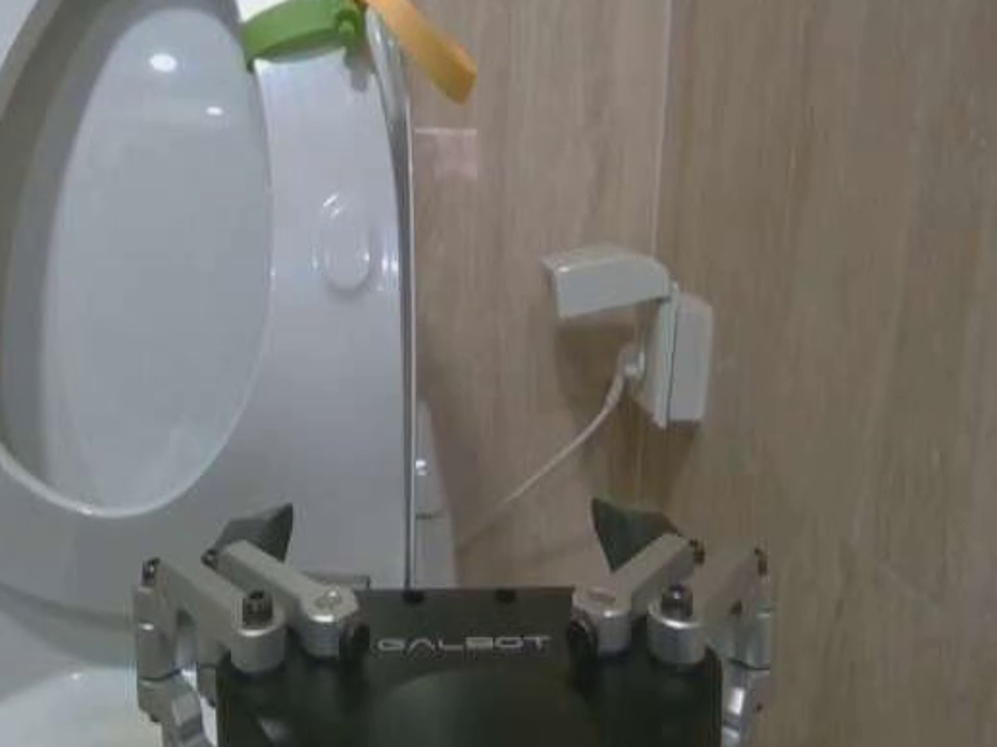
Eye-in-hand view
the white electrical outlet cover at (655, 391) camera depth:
23 in.
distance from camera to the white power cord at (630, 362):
24 in.
